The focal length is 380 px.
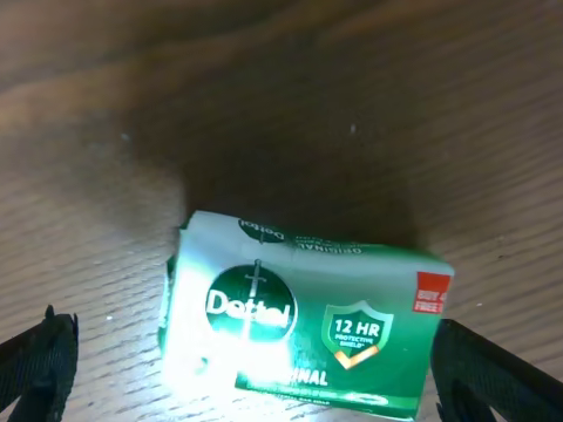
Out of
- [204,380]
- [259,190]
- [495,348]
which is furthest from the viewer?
[259,190]

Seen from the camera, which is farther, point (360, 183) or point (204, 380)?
point (360, 183)

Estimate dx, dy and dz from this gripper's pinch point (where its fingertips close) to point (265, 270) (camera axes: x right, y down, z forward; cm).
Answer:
(0.3, -1.7, 1.7)

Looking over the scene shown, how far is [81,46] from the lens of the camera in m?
0.126

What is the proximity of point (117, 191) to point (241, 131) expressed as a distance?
50 millimetres

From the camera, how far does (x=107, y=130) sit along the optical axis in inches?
5.17

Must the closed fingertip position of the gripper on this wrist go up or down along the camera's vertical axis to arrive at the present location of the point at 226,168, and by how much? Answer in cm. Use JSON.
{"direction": "up", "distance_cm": 5.0}

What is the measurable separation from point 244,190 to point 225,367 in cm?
6.0

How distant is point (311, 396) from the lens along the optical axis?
0.120 metres

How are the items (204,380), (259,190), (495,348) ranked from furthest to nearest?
(259,190) → (204,380) → (495,348)

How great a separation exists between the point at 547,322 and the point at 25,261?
7.92 inches

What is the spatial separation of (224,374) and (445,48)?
5.16 inches

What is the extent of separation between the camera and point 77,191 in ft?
0.439

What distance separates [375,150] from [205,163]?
0.061 meters

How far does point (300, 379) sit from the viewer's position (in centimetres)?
11.8

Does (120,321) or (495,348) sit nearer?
(495,348)

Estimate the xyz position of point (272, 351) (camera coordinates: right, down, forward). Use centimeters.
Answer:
(-0.3, 4.2, 11.5)

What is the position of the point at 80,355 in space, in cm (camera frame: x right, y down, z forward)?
(-7.9, 5.7, 14.4)

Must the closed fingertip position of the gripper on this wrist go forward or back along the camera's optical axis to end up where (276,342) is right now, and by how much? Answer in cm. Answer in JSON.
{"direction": "forward", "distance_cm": 2.0}

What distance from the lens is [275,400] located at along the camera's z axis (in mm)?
152

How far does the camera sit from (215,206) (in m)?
0.138

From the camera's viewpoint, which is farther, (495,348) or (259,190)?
(259,190)

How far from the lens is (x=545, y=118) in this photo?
0.141 m

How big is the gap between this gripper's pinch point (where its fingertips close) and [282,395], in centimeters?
3.5

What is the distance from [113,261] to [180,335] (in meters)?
0.046

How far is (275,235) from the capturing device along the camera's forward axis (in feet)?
0.404

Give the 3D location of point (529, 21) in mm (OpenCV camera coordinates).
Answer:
(85, -65, 135)
